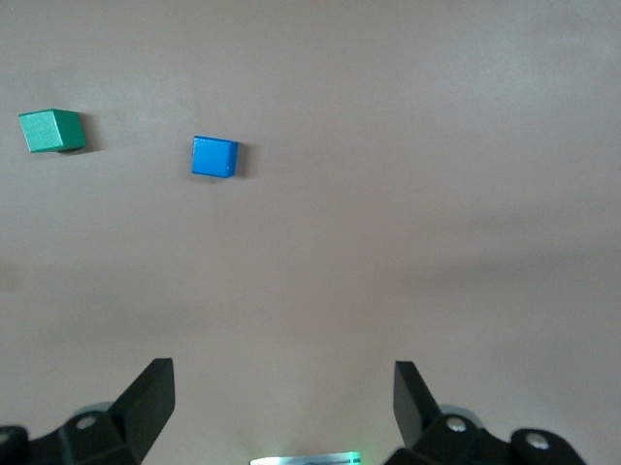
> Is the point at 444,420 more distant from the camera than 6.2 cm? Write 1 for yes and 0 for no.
1
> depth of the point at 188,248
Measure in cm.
Close to 57.2 cm.
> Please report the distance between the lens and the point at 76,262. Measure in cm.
Around 58.1 cm.
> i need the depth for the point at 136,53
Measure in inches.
I'd estimate 20.1 in.
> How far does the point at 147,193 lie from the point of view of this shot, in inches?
The point at 147,193 sits about 21.8 in away.
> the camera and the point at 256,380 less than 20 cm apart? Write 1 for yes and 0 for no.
0
